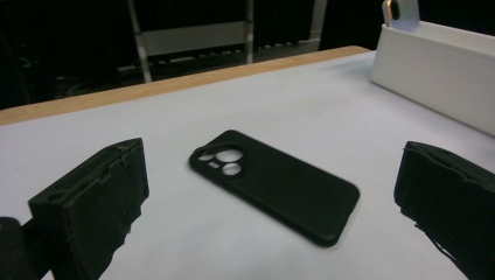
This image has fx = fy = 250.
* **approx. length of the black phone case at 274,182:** 0.16 m.
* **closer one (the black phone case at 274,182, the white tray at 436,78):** The black phone case.
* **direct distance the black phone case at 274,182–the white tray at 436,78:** 0.30 m.
